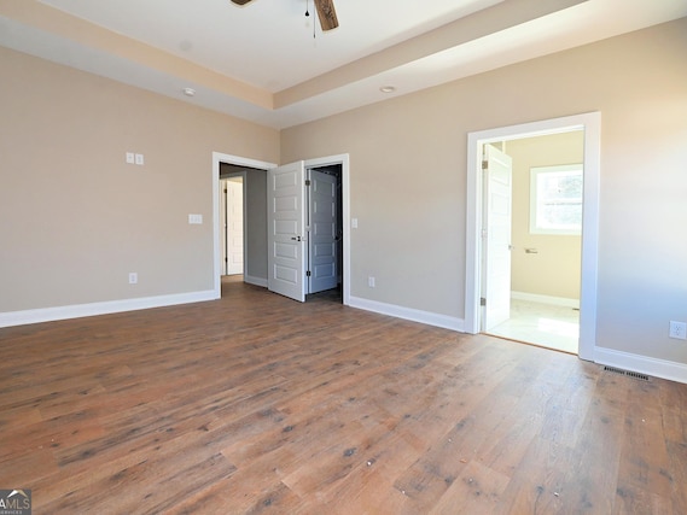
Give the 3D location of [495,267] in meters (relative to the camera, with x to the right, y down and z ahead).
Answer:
(1.71, 0.11, 3.82)

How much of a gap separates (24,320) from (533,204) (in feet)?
22.4

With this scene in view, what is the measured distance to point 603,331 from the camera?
2.86 meters

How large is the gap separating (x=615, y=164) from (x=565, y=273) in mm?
2820

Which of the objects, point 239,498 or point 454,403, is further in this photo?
point 454,403

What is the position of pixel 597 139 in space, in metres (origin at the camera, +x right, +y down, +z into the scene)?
(2.09, -0.97, 2.81)

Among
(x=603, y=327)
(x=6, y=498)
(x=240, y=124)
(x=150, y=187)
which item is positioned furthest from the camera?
(x=240, y=124)

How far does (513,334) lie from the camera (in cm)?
362

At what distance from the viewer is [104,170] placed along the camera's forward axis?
4020 millimetres

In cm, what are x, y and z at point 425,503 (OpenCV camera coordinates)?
(33, 99, 136)

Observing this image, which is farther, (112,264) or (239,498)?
(112,264)

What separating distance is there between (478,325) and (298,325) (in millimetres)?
1963

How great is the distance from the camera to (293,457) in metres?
1.62

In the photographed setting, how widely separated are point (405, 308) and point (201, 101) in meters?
3.88

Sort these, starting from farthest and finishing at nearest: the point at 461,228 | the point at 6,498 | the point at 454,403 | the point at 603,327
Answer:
the point at 461,228 → the point at 603,327 → the point at 454,403 → the point at 6,498

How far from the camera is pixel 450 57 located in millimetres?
3174

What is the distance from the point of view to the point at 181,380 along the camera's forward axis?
240 centimetres

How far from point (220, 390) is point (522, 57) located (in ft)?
12.4

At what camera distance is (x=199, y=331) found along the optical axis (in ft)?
11.6

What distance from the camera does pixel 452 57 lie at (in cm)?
317

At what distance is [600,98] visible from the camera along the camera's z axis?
2806 millimetres

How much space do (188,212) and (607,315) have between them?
16.2ft

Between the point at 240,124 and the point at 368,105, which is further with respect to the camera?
the point at 240,124
